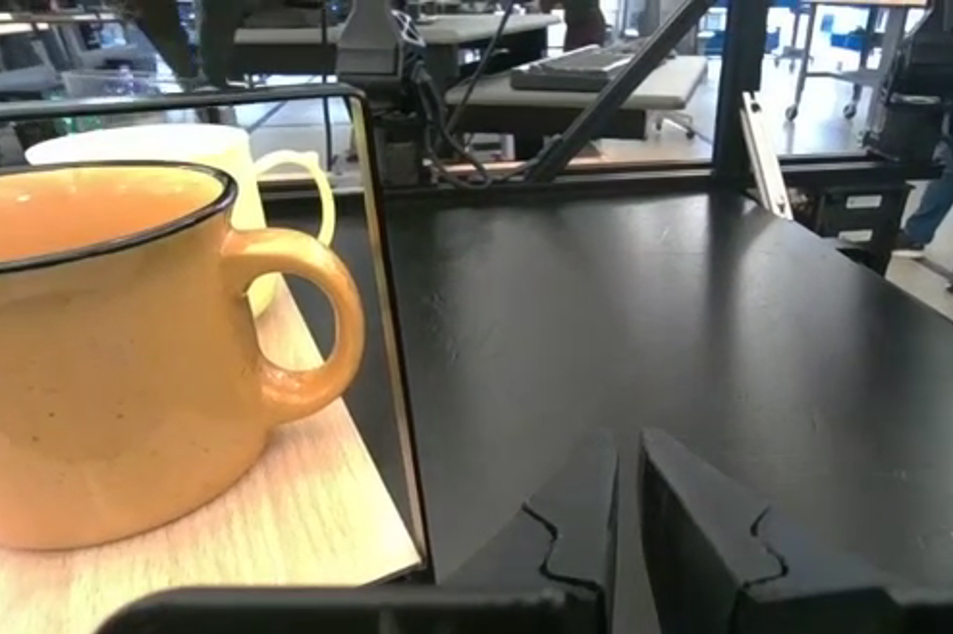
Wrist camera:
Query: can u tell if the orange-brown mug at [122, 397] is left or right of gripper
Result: left
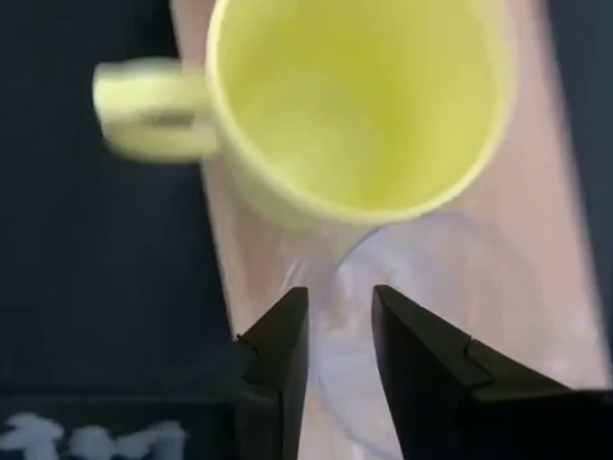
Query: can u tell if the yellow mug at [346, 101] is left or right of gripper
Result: right
